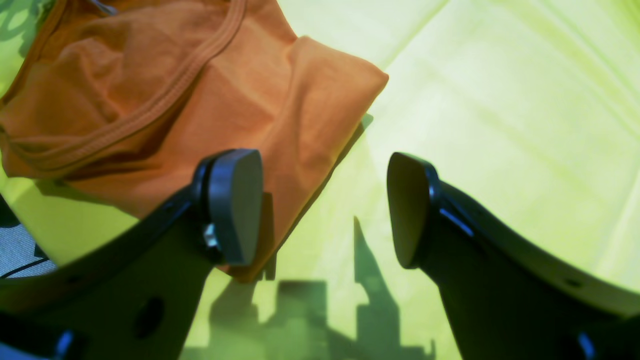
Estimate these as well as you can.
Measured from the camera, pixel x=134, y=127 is 15 cm away.
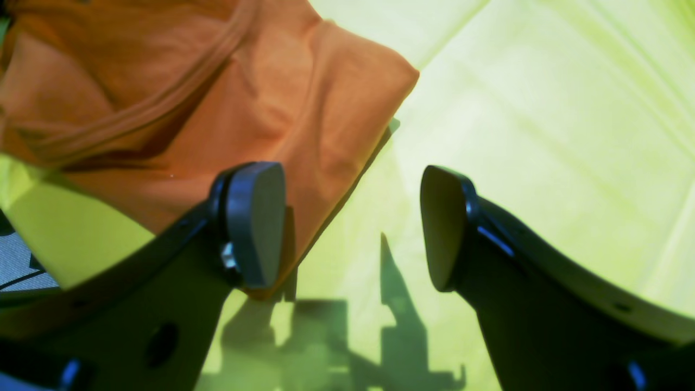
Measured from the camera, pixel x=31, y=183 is 19 cm away.
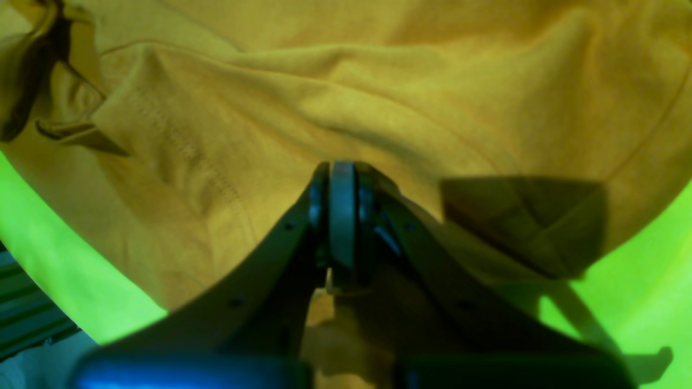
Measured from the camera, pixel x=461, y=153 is 11 cm away.
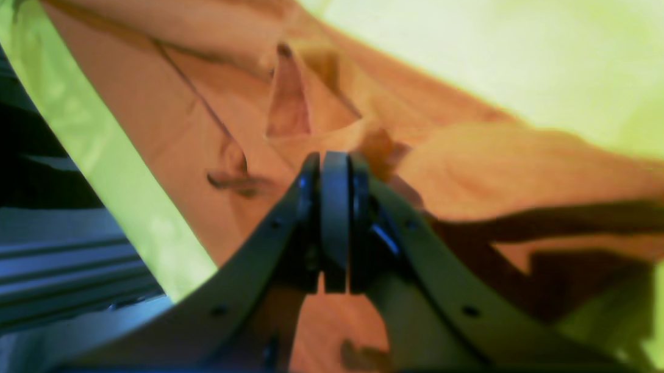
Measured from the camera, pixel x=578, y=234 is 13 cm away.
